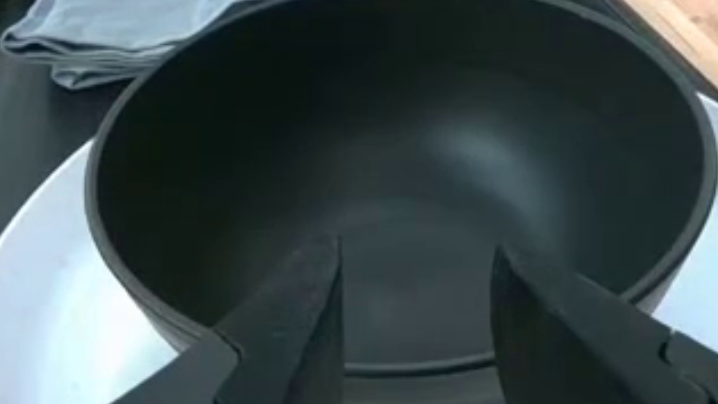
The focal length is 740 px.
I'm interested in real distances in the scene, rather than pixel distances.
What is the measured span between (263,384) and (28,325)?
0.171 metres

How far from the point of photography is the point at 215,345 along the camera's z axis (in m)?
0.073

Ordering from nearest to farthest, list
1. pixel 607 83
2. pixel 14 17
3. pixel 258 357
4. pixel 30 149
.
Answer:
1. pixel 258 357
2. pixel 607 83
3. pixel 30 149
4. pixel 14 17

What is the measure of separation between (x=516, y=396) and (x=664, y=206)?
0.342 feet

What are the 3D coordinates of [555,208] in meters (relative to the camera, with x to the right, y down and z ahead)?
(0.060, 0.002, 0.228)

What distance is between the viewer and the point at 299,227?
0.792ft

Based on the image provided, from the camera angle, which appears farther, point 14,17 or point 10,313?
point 14,17

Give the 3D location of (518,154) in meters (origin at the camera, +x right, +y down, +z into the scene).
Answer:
(0.051, -0.016, 0.237)

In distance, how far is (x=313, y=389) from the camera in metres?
0.075

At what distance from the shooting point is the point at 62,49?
0.353 meters

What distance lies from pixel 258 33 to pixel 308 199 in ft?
0.185

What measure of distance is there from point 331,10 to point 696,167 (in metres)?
0.120

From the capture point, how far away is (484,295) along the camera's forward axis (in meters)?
0.225

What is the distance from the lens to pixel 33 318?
0.214 m

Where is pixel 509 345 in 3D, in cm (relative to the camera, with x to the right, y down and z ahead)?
(1.9, 1.8, 9.6)

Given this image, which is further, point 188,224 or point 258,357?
point 188,224

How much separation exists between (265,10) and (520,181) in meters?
0.097

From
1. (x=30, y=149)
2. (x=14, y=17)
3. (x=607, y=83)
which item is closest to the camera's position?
(x=607, y=83)

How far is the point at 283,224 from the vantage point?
23.8 centimetres

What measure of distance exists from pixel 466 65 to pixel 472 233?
0.178 ft

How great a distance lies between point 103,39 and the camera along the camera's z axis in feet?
1.142

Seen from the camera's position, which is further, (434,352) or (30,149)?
(30,149)

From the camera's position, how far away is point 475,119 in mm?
245
